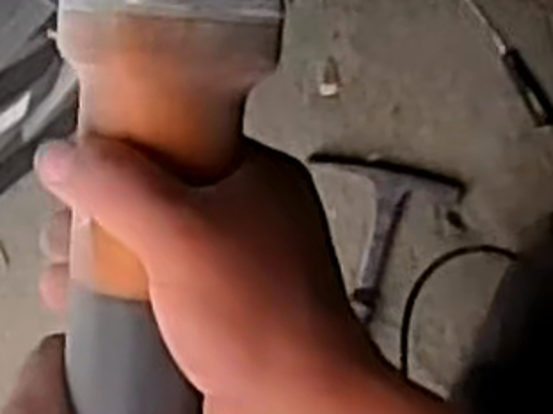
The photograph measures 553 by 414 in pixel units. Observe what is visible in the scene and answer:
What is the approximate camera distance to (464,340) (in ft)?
4.491

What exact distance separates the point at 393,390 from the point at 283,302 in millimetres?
43

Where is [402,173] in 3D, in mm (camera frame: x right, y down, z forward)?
(129, -36, 1353)

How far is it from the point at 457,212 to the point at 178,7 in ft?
3.134

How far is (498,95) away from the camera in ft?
4.353

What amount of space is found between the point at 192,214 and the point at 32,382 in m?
0.098

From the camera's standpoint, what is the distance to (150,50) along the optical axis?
0.428m

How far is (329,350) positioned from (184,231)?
0.198 feet

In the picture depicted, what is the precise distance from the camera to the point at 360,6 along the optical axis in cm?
130.9

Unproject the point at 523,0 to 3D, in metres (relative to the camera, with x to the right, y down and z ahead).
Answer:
(0.244, -0.205, 1.305)

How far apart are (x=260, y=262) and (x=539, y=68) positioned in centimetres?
94.2

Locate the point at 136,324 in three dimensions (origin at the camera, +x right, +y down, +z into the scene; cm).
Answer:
(-4.9, 4.1, 45.1)

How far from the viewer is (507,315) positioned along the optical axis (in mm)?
1338

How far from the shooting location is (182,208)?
16.86 inches

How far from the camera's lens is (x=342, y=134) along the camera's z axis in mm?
1335

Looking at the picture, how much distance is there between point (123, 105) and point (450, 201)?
3.110 feet

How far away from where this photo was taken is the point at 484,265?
1.350m

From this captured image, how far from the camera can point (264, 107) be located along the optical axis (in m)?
1.312
